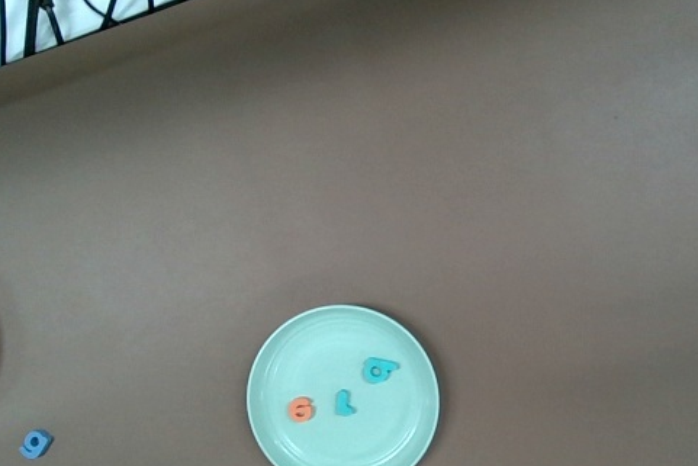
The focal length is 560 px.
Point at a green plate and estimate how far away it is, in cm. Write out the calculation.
Position in the image: (351, 460)
Edges: (247, 400), (440, 400)
Size in pixels = 440 - 247 = 193 px
Actual size ≈ 20.1 cm
Depth = focal length * actual size / size in pixels = 560 * 20.1 / 193 = 58.3 cm
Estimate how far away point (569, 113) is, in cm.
56.4
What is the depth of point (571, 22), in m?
0.558
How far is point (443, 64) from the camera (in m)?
0.569
